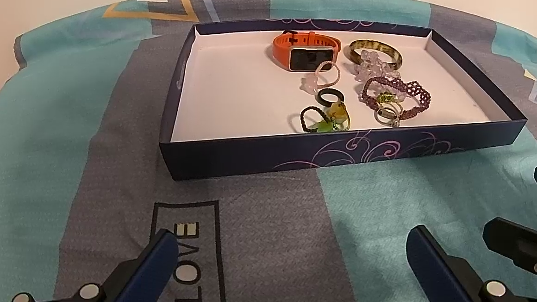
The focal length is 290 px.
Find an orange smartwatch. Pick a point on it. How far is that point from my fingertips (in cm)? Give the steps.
Where the fingertips would meet: pixel (290, 223), depth ≈ 13.1 cm
Orange smartwatch: pixel (300, 52), depth ≈ 24.6 cm
Ahead = object depth − fingertip depth = 24.6 − 13.1 = 11.5 cm
Right of the fingertips ≈ 0.9 cm
Down from the fingertips ≈ -12.2 cm
Straight-line distance = √(ahead² + right² + down²) = √(11.5² + 0.9² + (-12.2)²) = 16.8 cm
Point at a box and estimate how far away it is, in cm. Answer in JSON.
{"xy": [233, 104], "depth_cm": 22.1}
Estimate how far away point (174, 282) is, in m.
0.123
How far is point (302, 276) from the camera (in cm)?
13.3
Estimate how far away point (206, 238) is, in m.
0.143
